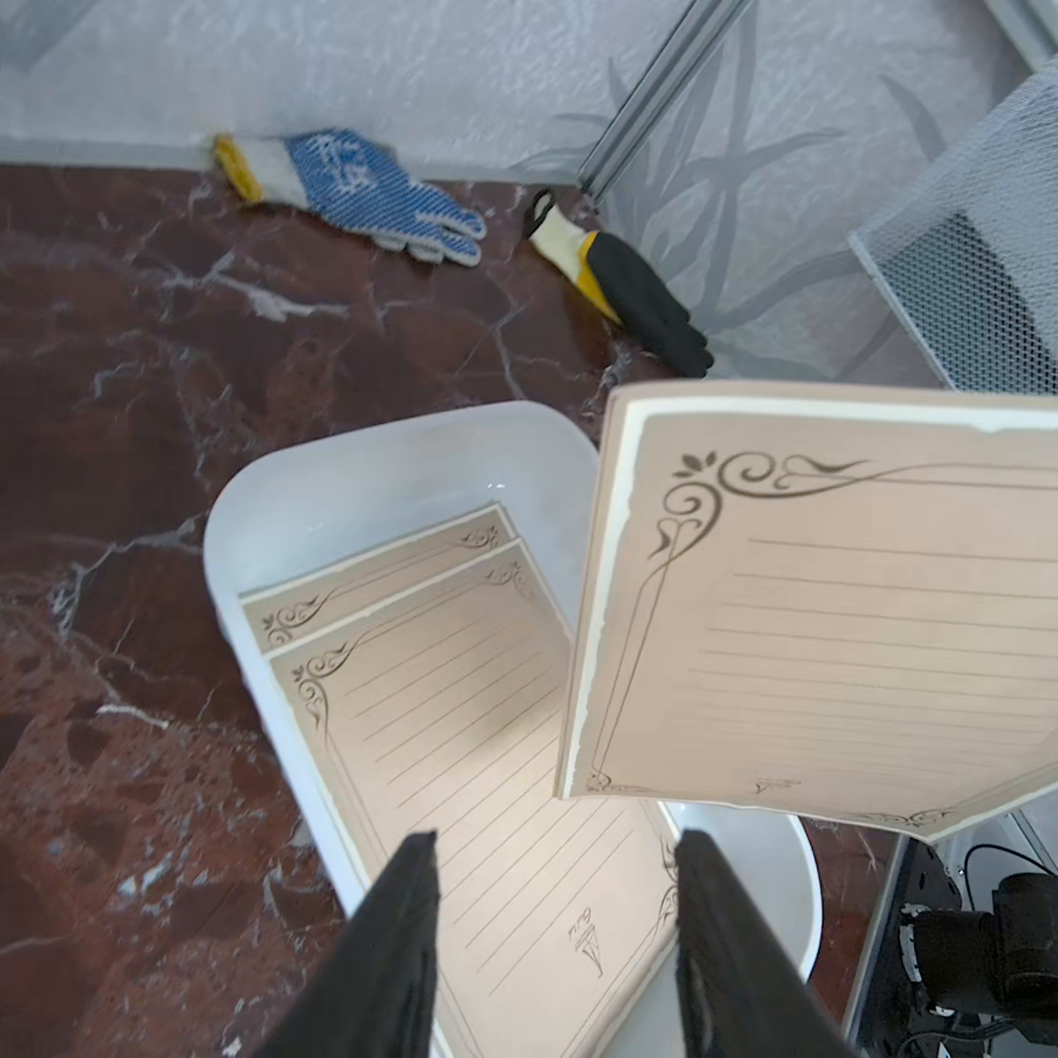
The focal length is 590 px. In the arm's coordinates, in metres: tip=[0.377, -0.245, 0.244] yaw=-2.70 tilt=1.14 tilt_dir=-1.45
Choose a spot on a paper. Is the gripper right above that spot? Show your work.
Paper: pixel (916, 600)
Where the gripper would land: (254, 909)
Error right in the image ≈ 0.084 m
Error up in the image ≈ 0.053 m
Image right, in the arm's axes = (cos(yaw), sin(yaw)) = (cos(-2.70), sin(-2.70)) = (-0.904, -0.427)
Image up, in the arm's axes = (-sin(yaw), cos(yaw)) = (0.427, -0.904)
Move = error right × image right + error up × image up = 0.084 × (-0.904, -0.427) + 0.053 × (0.427, -0.904) = (-0.053, -0.084) m
Target = tip + move = (0.377, -0.245) + (-0.053, -0.084) = (0.324, -0.329) m
Distance to move = √((-0.053)² + (-0.084)²) = 0.099 m
Lined up (within 0.02 m)? 0.099 ≥ 0.02, so no
